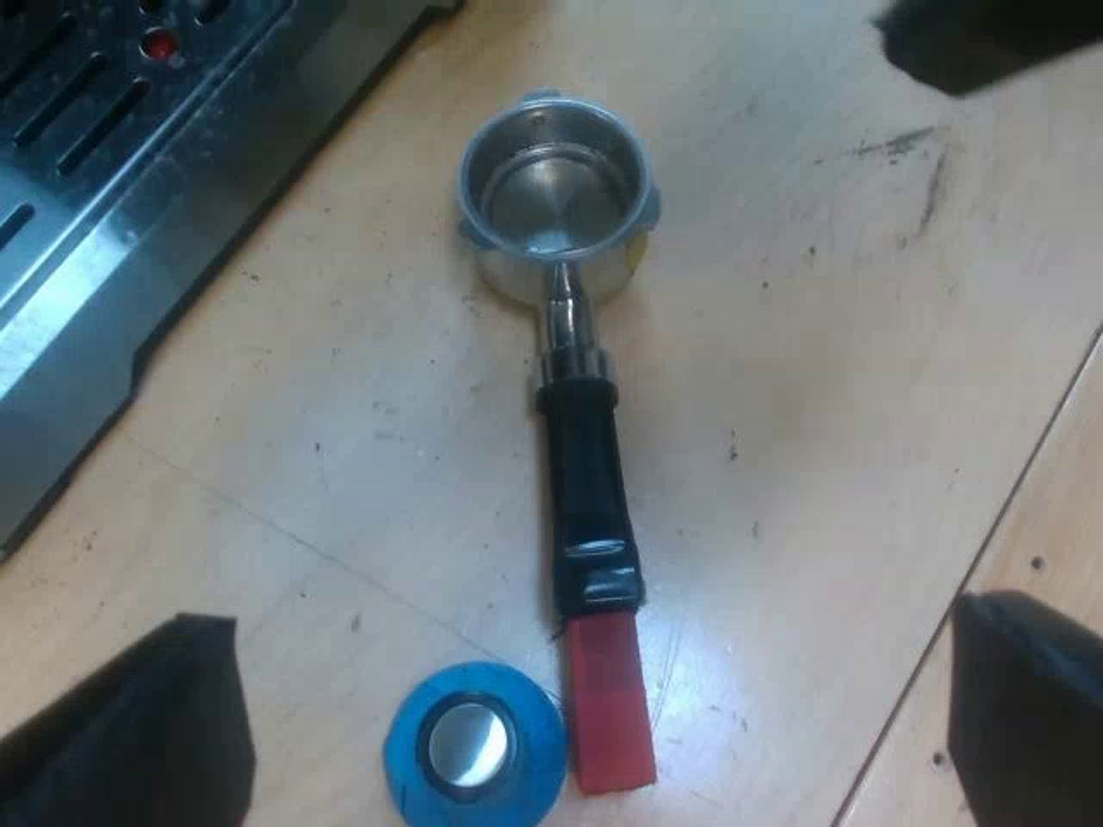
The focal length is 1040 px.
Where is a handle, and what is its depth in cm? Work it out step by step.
Location: (595, 555)
Edge pixels: (576, 377), (601, 610)
Size in the image = sqrt((601 - 576)**2 + (610 - 377)**2) = 234 px
Actual size ~ 7.1 cm
Distance from the camera = focal length * actual size / size in the image = 1040 * 7.1 / 234 = 31.6 cm
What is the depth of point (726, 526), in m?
0.33
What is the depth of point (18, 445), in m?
0.28
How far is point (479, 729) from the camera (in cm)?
23.7
